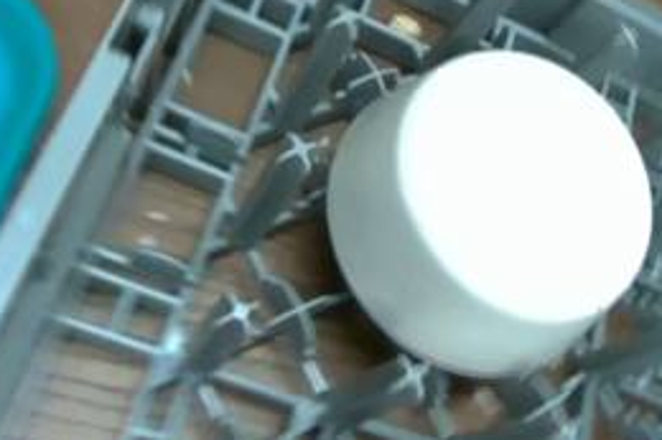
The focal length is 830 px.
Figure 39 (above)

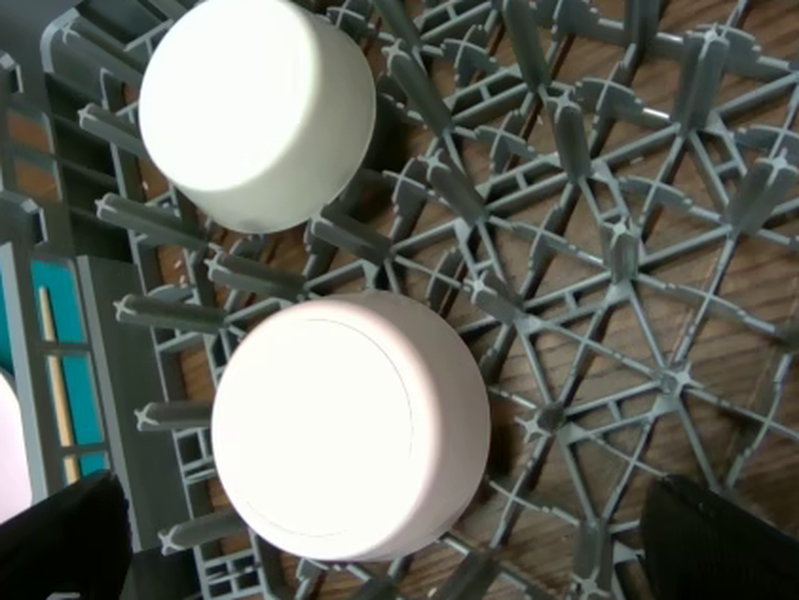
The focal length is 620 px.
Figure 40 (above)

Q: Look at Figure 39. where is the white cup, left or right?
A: Right
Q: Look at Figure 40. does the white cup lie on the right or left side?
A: Left
